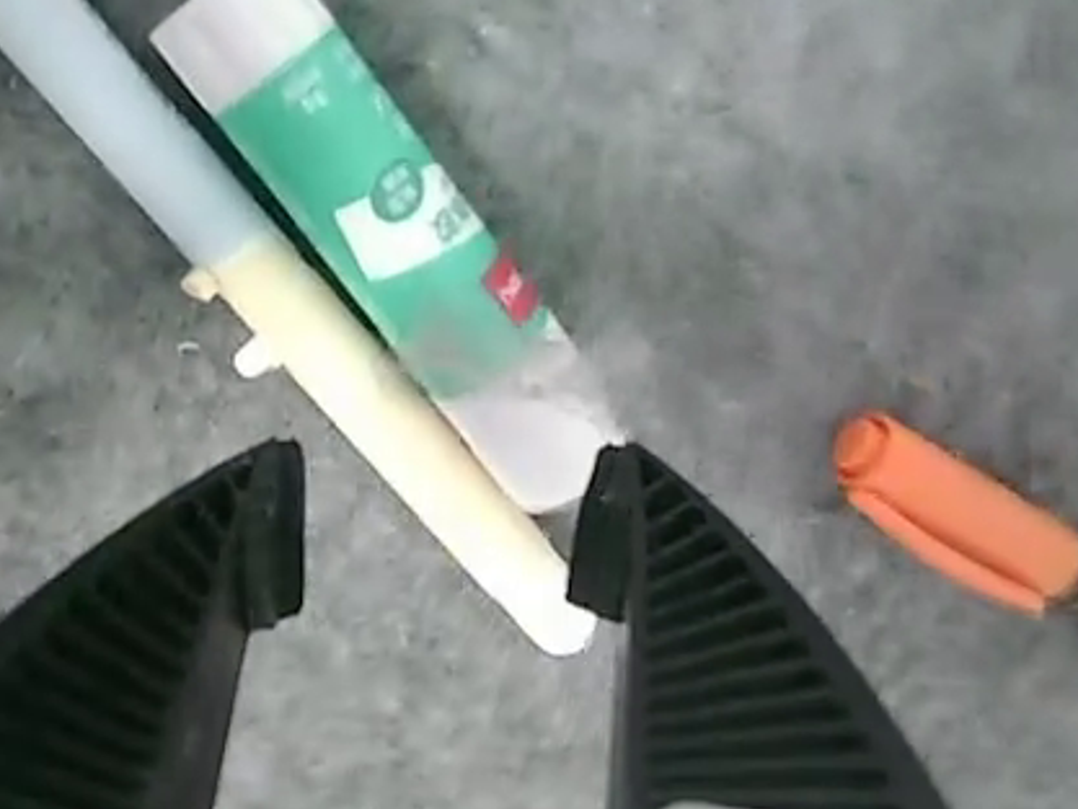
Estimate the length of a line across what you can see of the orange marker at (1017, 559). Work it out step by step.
True size ~ 1.6 cm
Endpoints: (994, 601), (1047, 510)
Size in the image = sqrt((1047 - 994)**2 + (601 - 510)**2) = 105 px
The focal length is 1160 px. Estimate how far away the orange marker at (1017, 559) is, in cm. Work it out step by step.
Depth = focal length * true size / size in the image = 1160 * 1.6 / 105 = 17.7 cm
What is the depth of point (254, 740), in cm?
18.8
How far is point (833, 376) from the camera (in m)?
0.179
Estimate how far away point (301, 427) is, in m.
0.174
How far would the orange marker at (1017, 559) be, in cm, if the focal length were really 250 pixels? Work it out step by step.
Depth = focal length * true size / size in the image = 250 * 1.6 / 105 = 3.8 cm
